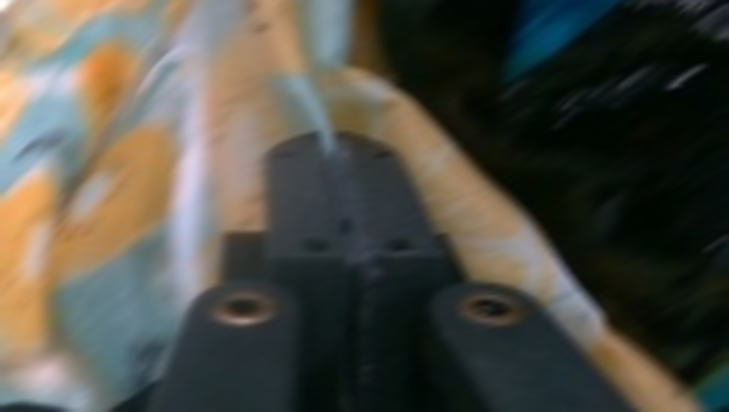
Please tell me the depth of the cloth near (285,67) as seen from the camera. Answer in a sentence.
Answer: In this image, the depth of the cloth near (285,67) is roughly 10.0 cm.
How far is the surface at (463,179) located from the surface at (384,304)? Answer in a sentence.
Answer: In the real scene, the surface at (463,179) and the surface at (384,304) are separated by 2.7 cm, point to point.
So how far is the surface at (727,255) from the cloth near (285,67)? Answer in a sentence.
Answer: The distance from the surface at (727,255) to the cloth near (285,67) is 8.1 cm.
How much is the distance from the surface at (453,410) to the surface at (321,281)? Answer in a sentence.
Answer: As the crow flies, the surface at (453,410) to the surface at (321,281) is 1.9 cm.
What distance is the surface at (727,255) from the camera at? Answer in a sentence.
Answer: Seen from the camera, the surface at (727,255) lies at a depth of 12.9 cm.
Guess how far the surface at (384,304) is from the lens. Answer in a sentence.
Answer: The camera's distance to the surface at (384,304) comes out to 7.8 cm.
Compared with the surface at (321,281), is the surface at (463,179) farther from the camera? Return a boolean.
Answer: True
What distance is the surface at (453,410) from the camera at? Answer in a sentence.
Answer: Measured from the camera, the surface at (453,410) is 6.8 cm away.
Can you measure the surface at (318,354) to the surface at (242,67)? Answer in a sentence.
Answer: The surface at (318,354) and the surface at (242,67) sit about 4.8 cm from each other.
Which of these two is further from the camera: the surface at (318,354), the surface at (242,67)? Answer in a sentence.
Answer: Between the surface at (318,354) and the surface at (242,67), the greater distance from the camera belongs to the surface at (242,67).
